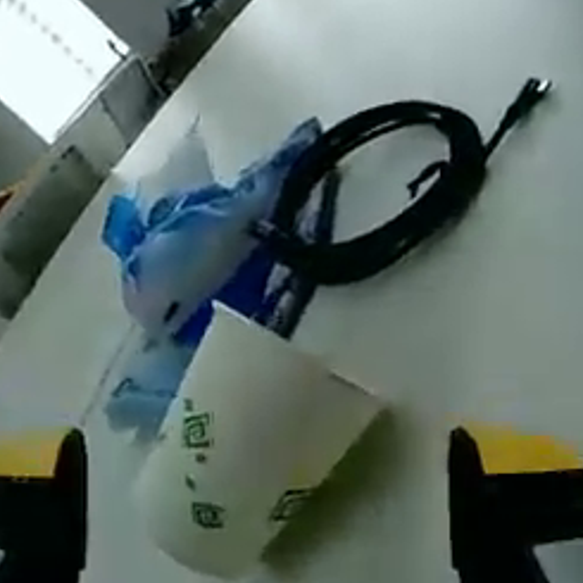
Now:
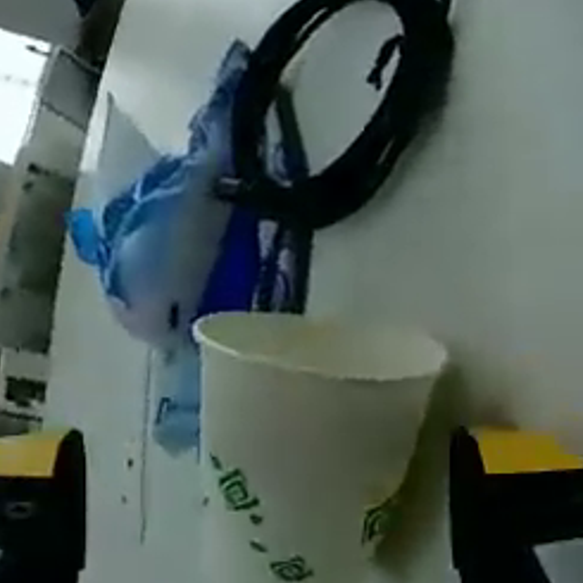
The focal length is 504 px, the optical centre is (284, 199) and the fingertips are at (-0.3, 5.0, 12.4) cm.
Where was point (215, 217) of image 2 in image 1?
[242, 246]
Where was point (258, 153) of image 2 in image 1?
[296, 213]
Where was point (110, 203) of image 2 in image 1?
[163, 198]
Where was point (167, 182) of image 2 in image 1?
[215, 202]
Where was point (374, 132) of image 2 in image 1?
[395, 227]
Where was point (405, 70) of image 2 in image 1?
[438, 189]
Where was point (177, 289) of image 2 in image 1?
[185, 290]
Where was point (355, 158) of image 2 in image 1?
[373, 241]
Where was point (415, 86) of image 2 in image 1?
[439, 205]
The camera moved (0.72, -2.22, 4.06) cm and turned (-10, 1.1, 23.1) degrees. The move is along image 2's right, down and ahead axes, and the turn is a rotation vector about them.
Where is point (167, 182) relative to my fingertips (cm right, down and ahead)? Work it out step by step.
In image 1: (215, 202)
Lens distortion: small
Corrected for the turn = (215, 202) rotated by (10, -1.1, -23.1) degrees = (194, 145)
Parallax in y = 145 − 182 = -37 px
Pixels from centre = 145 − 199 = -54 px
Depth = (focal length × move down − pixels from centre × move ahead) / parallax = (504 × (-2.22) − (-54) × 4.06) / (-37) = (-1118.88 − (-219.24)) / (-37) = -899.64 / (-37) = 24.3 cm
Right of the camera = (x − centre x) × depth / focal length = (167 − 284) × 24.3 / 504 = -5.6 cm
Down from the camera = (y − centre y) × depth / focal length = (182 − 199) × 24.3 / 504 = -0.8 cm
From the fingertips = (right, down, depth) − fingertips = (-5.6, -0.8, 24.3) − (-0.3, 5.0, 12.4) = (-5.3, -5.8, 11.9) cm
If I closed now, would that point be between the fingertips? no
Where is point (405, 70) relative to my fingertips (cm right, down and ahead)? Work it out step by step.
In image 1: (438, 189)
Lens distortion: too large to triangulate
Depth ≈ 17.3 cm
Right of the camera ≈ 4.4 cm
Down from the camera ≈ -4.6 cm
From the fingertips = (right, down, depth) − fingertips = (4.4, -4.6, 17.3) − (-0.3, 5.0, 12.4) = (4.7, -9.6, 4.9) cm
If I closed now, would that point be between the fingertips? no
